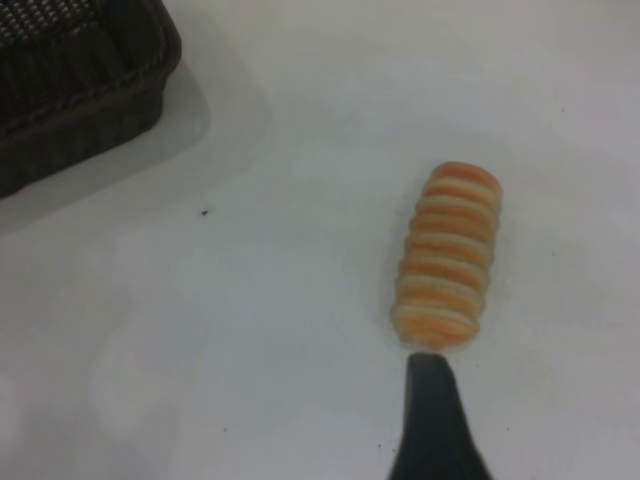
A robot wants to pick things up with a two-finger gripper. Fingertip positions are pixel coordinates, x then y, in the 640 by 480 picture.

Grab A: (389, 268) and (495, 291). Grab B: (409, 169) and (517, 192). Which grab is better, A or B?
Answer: A

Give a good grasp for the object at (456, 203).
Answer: [[389, 245], [503, 271]]

